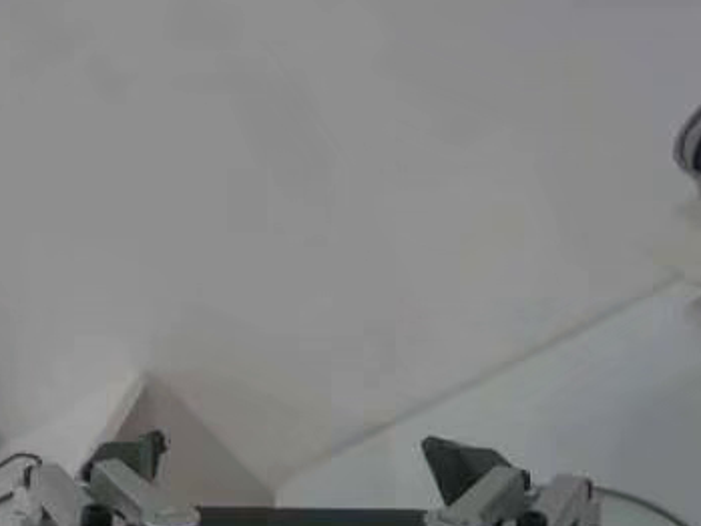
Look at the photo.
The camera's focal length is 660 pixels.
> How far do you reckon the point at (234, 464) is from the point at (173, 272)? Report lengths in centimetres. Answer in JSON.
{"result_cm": 24.8}
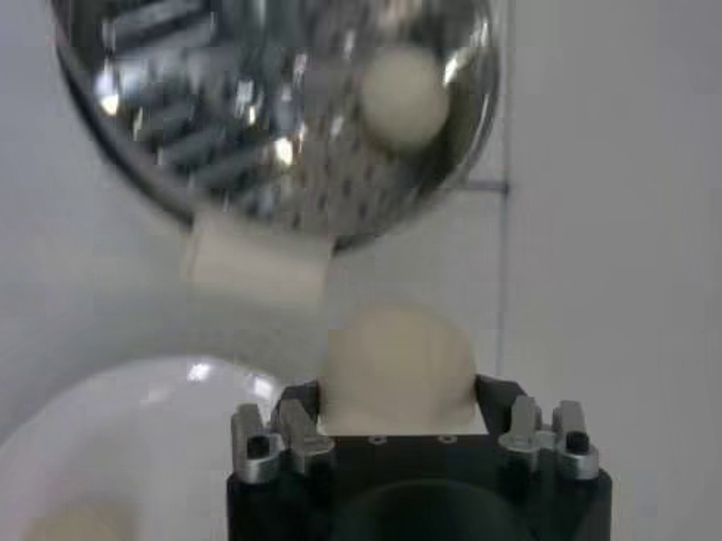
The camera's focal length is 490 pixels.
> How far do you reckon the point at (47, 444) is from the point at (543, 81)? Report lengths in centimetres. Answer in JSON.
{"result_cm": 64.8}
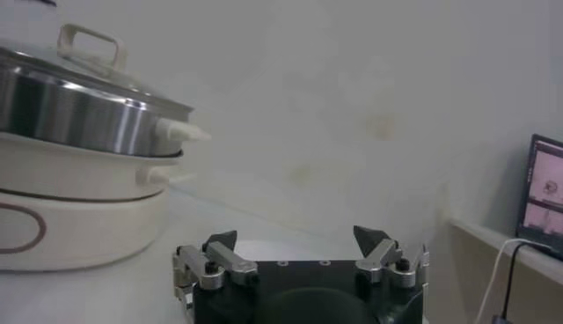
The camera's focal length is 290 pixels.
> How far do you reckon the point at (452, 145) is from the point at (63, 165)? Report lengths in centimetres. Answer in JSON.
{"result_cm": 79.9}
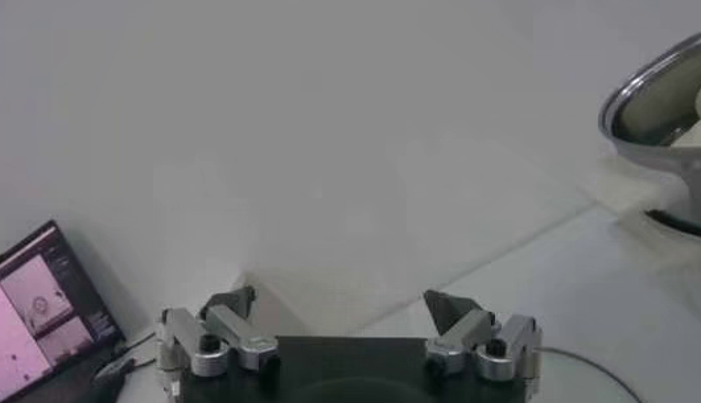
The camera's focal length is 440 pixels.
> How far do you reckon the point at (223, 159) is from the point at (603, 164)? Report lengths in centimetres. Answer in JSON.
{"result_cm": 52.6}
